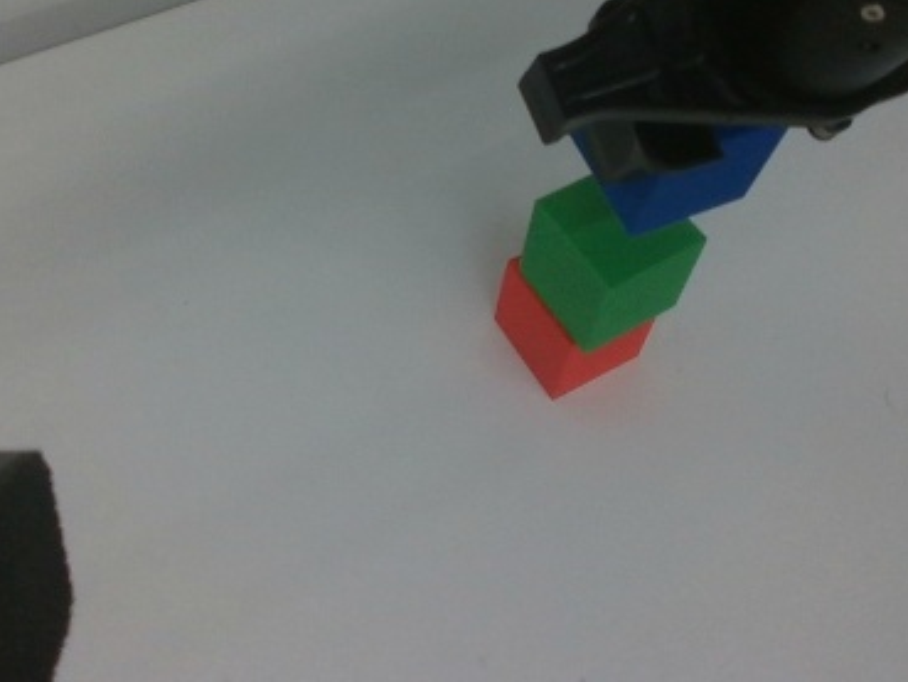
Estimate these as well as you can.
1. fingertips to the green cube, forward component along the gripper's pointing direction only? Roughly is fine.
29 centimetres
2. If the gripper were to line up with the green cube, would it shift left or right?
right
